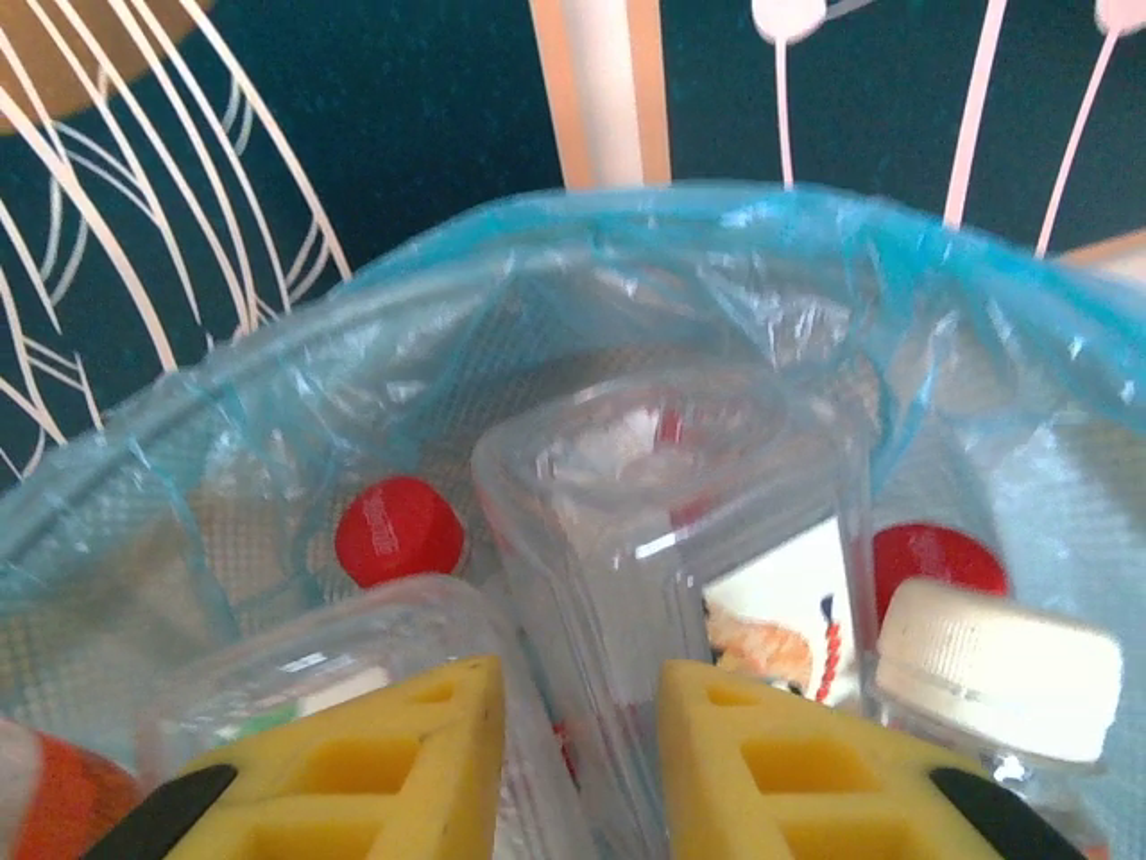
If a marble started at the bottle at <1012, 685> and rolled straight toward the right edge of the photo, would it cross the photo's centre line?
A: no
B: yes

A: no

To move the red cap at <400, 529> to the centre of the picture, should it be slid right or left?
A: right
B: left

A: right

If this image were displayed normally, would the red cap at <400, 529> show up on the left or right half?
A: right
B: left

B: left

